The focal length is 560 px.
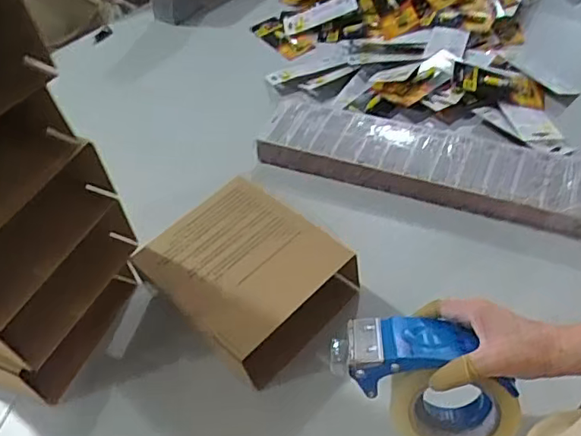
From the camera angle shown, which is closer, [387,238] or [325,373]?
[325,373]

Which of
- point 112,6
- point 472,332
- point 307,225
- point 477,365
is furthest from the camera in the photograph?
point 112,6

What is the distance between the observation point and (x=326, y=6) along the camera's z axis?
1155 mm

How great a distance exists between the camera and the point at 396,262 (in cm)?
79.1

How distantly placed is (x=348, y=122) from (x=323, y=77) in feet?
0.58

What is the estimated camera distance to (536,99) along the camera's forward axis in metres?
0.92

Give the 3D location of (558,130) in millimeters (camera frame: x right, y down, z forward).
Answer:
(411, -134, 862)

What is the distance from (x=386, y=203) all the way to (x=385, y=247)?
81 millimetres

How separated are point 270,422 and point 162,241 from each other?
0.842ft

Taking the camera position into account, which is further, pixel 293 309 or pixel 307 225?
pixel 307 225

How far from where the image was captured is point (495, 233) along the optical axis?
0.79 metres

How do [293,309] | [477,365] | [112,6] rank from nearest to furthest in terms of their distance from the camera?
[477,365]
[293,309]
[112,6]

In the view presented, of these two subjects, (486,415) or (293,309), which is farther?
(293,309)

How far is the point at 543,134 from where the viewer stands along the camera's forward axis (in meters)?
0.86

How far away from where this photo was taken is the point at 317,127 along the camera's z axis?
0.88m

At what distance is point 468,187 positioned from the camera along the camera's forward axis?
78.4 cm

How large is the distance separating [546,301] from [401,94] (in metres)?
0.40

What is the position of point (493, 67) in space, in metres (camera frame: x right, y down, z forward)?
(0.346, -0.256, 0.962)

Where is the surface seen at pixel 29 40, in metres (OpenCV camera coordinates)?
(-0.222, -0.151, 0.481)

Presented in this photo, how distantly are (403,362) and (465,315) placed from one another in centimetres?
7.7

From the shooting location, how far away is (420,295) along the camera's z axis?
766 millimetres

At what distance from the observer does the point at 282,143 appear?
2.887ft

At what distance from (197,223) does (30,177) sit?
205 millimetres
